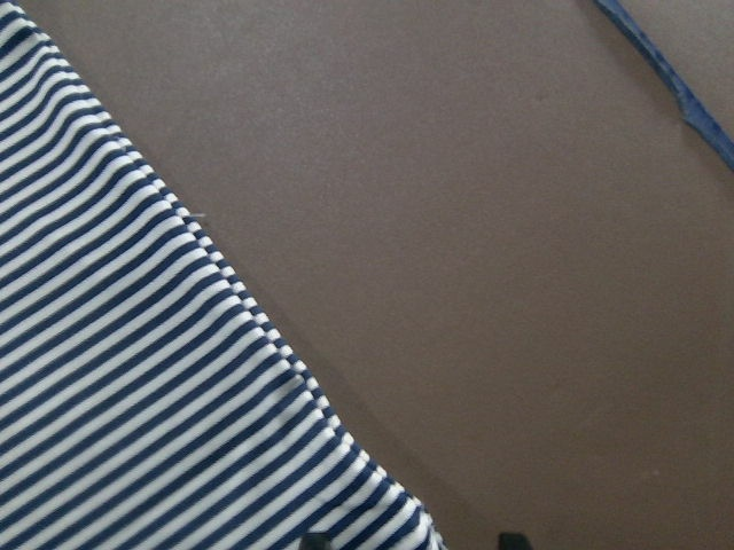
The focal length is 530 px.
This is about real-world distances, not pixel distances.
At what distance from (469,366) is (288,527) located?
7.3 centimetres

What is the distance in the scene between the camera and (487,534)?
0.159 metres

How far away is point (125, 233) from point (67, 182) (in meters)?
0.028

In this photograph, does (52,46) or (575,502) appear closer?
(575,502)

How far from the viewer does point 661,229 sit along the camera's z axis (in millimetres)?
181

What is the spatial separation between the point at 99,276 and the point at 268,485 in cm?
8.5

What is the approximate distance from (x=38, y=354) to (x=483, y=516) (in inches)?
5.73

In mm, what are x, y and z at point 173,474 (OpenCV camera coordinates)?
(-58, 60, 157)

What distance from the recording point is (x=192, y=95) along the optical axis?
185mm

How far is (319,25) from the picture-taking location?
19.2 cm

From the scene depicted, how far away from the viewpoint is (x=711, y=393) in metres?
0.170

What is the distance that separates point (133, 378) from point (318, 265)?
6.7 cm

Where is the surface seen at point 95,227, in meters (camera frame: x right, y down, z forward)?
(-0.089, -0.015, 0.173)

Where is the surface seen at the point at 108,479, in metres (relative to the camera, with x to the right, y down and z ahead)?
(-0.077, 0.061, 0.157)

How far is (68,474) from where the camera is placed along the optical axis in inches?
6.17

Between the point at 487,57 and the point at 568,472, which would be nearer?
the point at 568,472

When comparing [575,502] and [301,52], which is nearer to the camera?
[575,502]

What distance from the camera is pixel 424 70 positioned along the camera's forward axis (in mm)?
190

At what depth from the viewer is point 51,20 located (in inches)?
7.44

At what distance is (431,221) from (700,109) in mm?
108

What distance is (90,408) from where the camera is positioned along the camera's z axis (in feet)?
0.530
